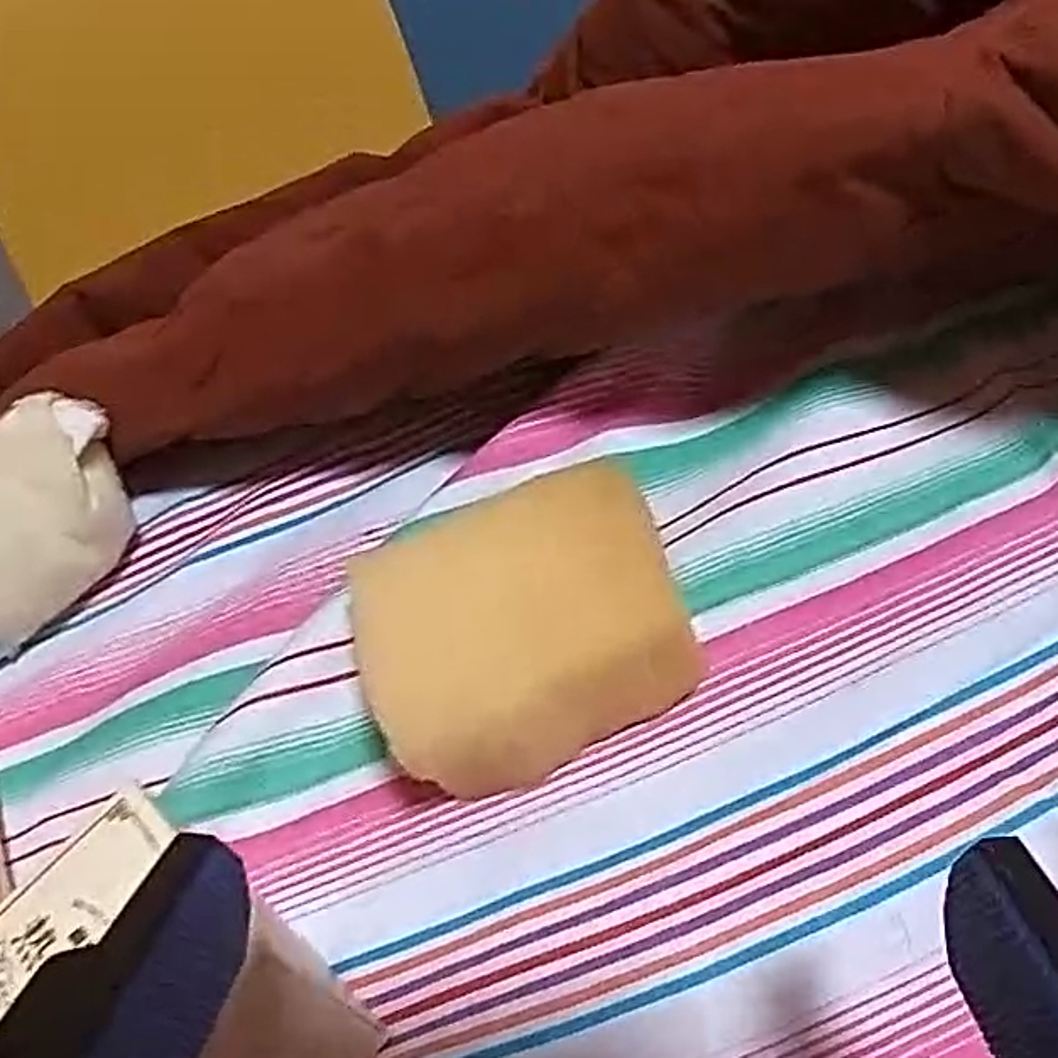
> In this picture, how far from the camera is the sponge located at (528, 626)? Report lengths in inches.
7.8 in
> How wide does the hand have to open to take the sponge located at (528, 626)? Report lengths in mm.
65 mm
